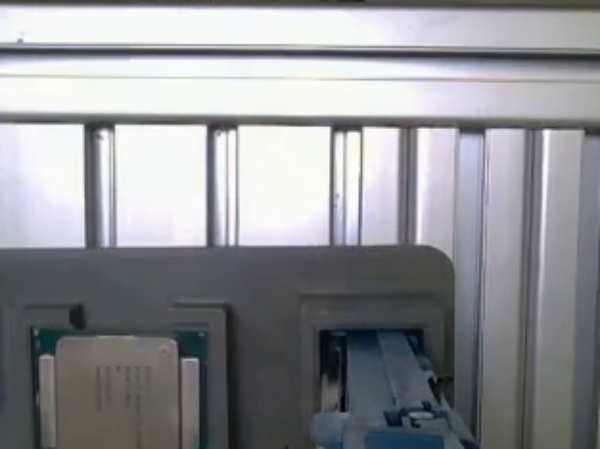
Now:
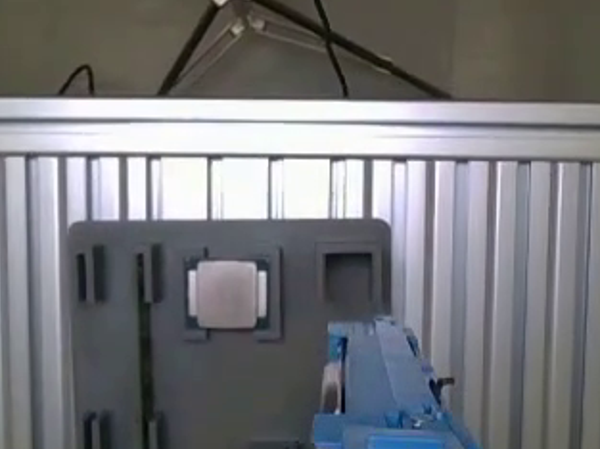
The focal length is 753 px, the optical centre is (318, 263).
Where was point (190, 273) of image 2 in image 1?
[43, 360]
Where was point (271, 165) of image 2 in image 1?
[212, 138]
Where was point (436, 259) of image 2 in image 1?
[539, 326]
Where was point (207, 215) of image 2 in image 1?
[88, 240]
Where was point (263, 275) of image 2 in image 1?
[193, 364]
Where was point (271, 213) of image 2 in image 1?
[214, 235]
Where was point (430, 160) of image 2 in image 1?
[528, 128]
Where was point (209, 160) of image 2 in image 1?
[90, 129]
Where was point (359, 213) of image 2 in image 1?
[387, 235]
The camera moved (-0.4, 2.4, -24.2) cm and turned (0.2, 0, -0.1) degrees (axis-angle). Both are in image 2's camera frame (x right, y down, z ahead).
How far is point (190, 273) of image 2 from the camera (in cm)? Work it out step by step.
In image 1: (43, 360)
Lens distortion: small
Without the rotation = (43, 360) rotated by (-0.2, 0, 0.1) degrees = (43, 362)
Parallax in x = 43 - 190 = -147 px
Pixels from centre = 43 - 318 = -275 px
Depth = (focal length * move right - pixels from centre * move ahead) / parallax = (753 * (-0.4) - (-275) * (-24.2)) / (-147) = (-301.2 - 6655) / (-147) = -6956.2 / (-147) = 47.3 cm
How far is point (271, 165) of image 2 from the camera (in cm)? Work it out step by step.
In image 1: (212, 138)
Lens distortion: small
Without the rotation = (212, 138) rotated by (-0.2, 0, 0.1) degrees = (212, 141)
Parallax in x = 212 - 271 = -59 px
Pixels from centre = 212 - 318 = -106 px
Depth = (focal length * move right - pixels from centre * move ahead) / parallax = (753 * (-0.4) - (-106) * (-24.2)) / (-59) = (-301.2 - 2565.2) / (-59) = -2866.4 / (-59) = 48.6 cm
